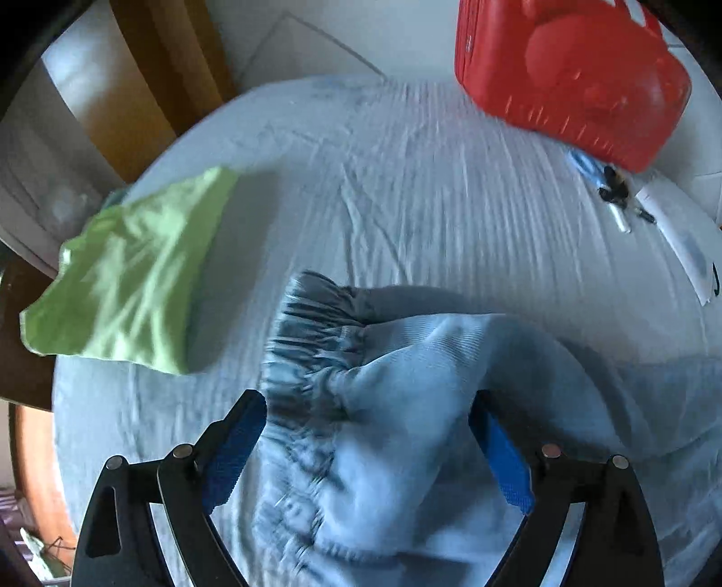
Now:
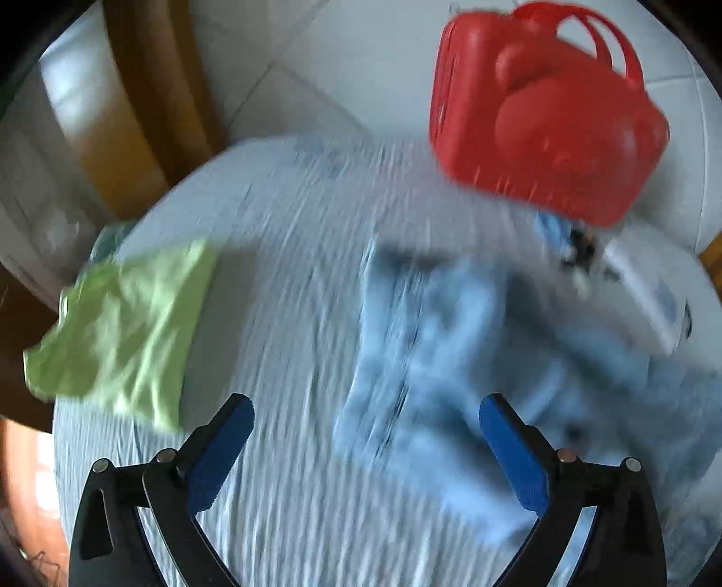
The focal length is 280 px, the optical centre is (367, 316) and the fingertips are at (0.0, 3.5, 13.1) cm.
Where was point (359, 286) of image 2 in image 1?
[394, 199]
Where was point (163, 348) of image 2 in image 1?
[169, 274]
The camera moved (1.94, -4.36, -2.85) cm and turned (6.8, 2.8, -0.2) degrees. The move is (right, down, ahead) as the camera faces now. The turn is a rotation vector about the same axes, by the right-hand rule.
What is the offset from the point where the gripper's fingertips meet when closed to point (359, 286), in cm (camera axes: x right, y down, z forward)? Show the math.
Same point in image 1: (394, 199)
Lens distortion: too large to triangulate
Depth by eye ≈ 24.9 cm
Right of the camera = (x - centre x) × depth / focal length = (359 - 367) × 24.9 / 280 = -0.7 cm
Down from the camera = (y - centre y) × depth / focal length = (286 - 316) × 24.9 / 280 = -2.7 cm
From the fingertips = (right, down, depth) - fingertips = (-0.7, -2.7, 24.9) - (0.0, 3.5, 13.1) = (-0.7, -6.2, 11.8) cm
Between the fingers? no
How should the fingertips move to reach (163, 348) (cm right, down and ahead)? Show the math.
Same point in image 1: (169, 274)
Lens distortion: too large to triangulate
Depth by eye ≈ 20.7 cm
Right of the camera ≈ -18.8 cm
Down from the camera ≈ 2.9 cm
From the fingertips = (right, down, depth) - fingertips = (-18.8, 2.9, 20.7) - (0.0, 3.5, 13.1) = (-18.8, -0.6, 7.6) cm
Between the fingers? no
